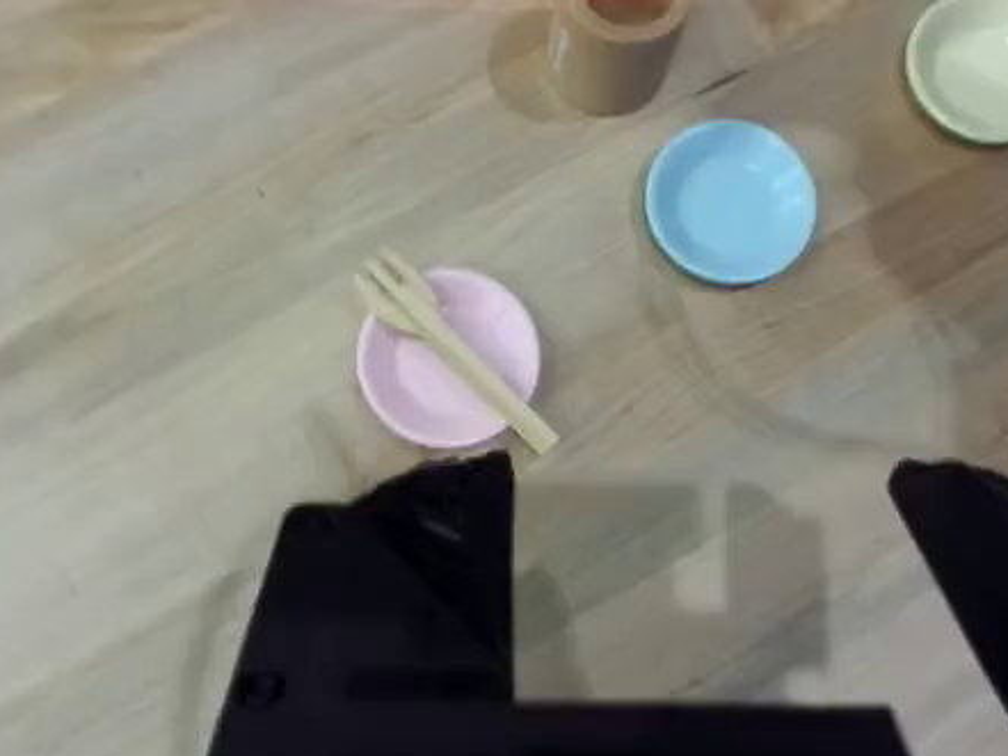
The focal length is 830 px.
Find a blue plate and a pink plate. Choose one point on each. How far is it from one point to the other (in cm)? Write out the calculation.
Blue plate: at (730, 181), depth ~ 38.9 cm
Pink plate: at (424, 400), depth ~ 36.3 cm
Offset in the image plane ~ 17.4 cm
Depth offset = 38.9 - 36.3 = 2.6 cm
Distance = sqrt(offset in the image plane**2 + depth offset**2) = sqrt(17.4**2 + 2.6**2) = 17.6 cm
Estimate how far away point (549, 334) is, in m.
0.38
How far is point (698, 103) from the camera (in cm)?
39.9
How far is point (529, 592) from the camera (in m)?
0.36
